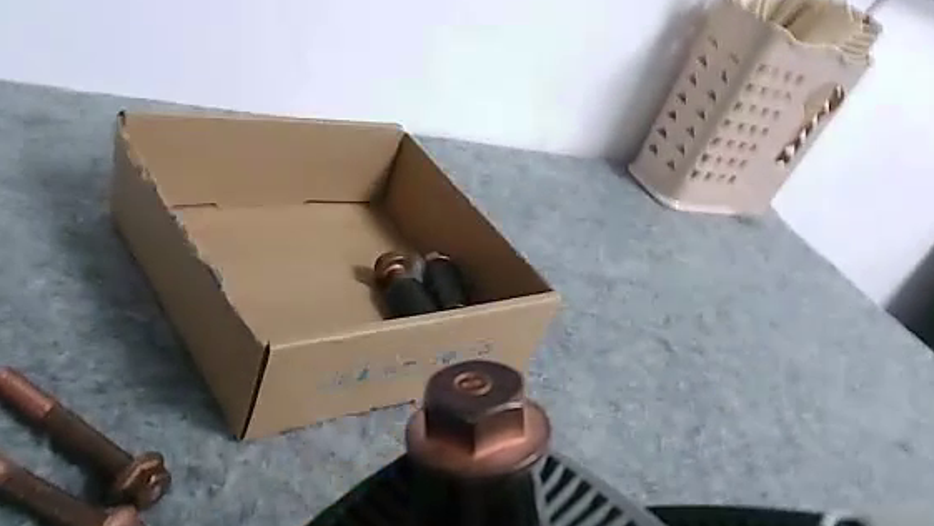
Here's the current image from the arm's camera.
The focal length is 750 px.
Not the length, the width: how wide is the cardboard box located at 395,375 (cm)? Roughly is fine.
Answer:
17cm
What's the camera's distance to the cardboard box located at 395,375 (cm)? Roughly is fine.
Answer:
30cm
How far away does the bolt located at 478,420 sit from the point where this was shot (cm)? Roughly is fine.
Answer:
10cm
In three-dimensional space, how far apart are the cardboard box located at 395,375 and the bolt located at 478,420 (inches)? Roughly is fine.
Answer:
8in
